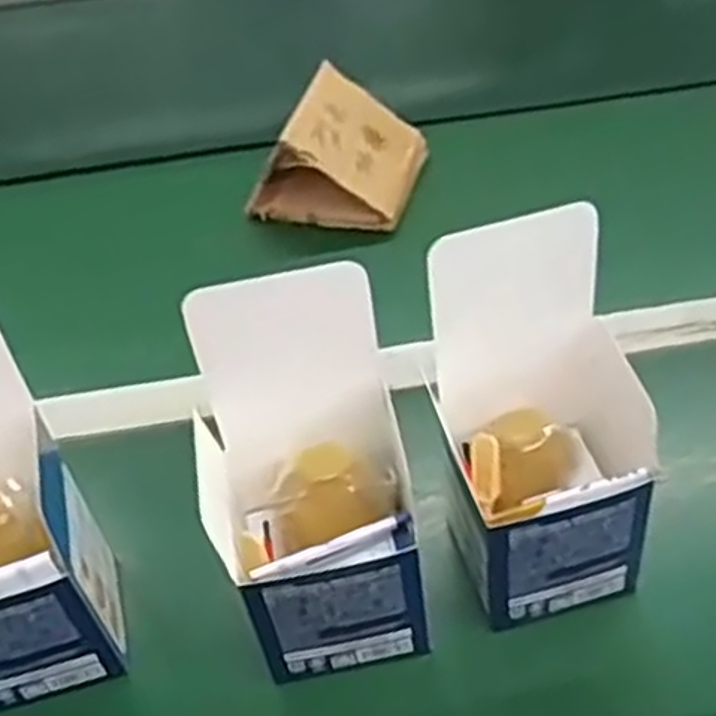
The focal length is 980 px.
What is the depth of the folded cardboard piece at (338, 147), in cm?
72.0
